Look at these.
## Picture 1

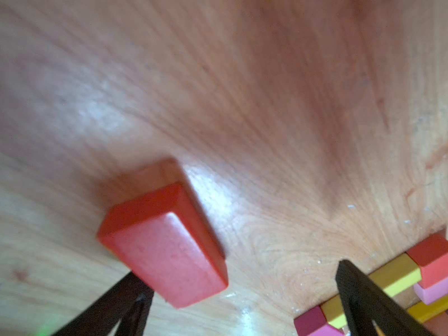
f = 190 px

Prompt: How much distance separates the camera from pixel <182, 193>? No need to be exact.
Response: ~75 millimeters

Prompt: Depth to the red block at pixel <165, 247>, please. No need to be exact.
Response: ~74 millimeters

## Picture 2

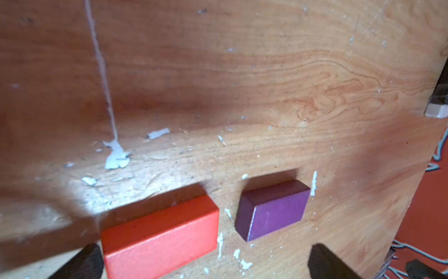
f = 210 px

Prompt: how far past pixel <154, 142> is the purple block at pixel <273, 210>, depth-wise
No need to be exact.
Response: ~53 millimeters

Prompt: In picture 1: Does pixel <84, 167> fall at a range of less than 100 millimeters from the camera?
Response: yep

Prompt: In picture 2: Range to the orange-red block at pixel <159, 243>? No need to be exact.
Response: ~101 millimeters

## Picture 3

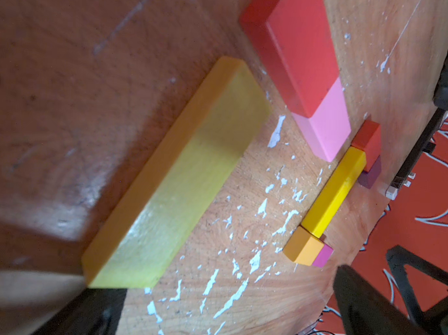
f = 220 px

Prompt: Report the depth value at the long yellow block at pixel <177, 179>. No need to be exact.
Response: ~79 millimeters

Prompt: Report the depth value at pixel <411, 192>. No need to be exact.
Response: ~633 millimeters

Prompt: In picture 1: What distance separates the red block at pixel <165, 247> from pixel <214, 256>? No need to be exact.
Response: ~24 millimeters

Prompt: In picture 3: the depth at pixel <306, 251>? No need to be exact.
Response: ~218 millimeters

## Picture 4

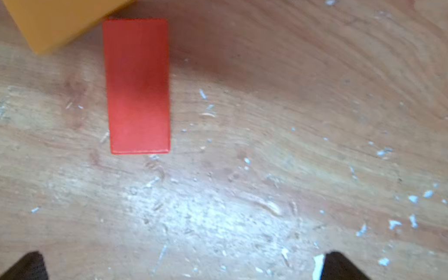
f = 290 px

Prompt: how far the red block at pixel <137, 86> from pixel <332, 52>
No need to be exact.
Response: ~97 millimeters

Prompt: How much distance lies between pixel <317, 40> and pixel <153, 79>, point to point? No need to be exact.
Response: ~82 millimeters

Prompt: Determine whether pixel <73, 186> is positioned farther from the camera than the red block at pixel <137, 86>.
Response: yep

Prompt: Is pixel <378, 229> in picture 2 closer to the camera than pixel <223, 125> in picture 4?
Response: nope

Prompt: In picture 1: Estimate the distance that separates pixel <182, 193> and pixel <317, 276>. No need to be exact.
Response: ~129 millimeters

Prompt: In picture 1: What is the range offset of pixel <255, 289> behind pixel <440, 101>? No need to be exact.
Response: ~56 millimeters

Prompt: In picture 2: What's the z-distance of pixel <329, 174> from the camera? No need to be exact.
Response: ~215 millimeters

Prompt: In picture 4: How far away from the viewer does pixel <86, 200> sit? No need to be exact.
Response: ~154 millimeters

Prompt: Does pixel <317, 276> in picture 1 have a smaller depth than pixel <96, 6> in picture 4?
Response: nope

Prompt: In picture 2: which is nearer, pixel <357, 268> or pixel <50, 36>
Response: pixel <50, 36>

